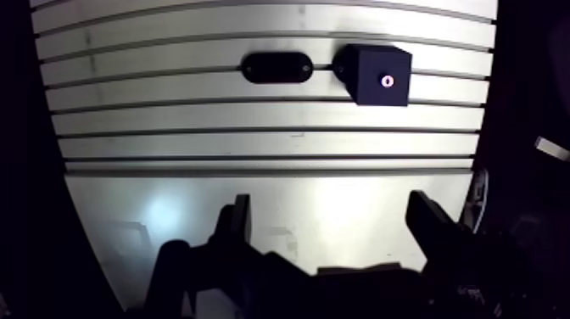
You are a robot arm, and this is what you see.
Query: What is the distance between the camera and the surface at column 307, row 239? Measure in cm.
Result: 60.7 centimetres
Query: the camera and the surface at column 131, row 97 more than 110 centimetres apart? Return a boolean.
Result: False
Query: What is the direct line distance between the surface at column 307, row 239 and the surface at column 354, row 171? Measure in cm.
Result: 16.2 centimetres
